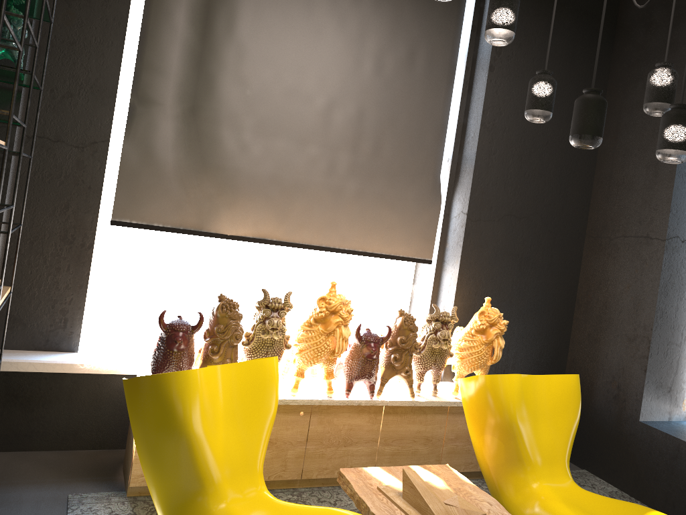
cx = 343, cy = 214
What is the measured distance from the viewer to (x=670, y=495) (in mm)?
3649

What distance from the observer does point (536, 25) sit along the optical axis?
425cm

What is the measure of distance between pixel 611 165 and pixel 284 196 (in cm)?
247

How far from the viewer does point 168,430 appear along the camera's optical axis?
218cm

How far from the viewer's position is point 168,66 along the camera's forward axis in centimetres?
347

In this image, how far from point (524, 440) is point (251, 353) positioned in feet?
4.78

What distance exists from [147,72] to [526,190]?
268 centimetres

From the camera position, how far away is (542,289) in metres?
4.40

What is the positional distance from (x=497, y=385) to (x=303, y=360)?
3.37 ft

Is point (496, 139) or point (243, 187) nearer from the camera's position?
point (243, 187)

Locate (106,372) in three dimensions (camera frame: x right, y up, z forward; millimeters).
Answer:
(-1296, -866, 3253)

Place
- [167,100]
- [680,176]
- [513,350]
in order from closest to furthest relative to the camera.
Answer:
[167,100] → [680,176] → [513,350]

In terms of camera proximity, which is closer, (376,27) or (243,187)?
(243,187)

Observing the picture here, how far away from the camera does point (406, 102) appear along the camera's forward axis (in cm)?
412

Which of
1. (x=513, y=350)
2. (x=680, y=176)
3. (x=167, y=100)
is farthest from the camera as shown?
(x=513, y=350)

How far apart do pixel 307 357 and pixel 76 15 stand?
226cm

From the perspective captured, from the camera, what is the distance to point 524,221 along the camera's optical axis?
4305mm

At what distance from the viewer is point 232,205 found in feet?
11.9

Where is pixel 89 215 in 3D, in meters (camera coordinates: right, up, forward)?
(-1.43, -0.01, 3.35)

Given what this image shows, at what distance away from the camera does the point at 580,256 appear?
14.9ft

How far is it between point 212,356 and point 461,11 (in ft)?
9.64

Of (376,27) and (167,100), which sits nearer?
(167,100)

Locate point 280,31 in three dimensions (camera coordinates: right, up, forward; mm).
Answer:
(-393, 1149, 3719)
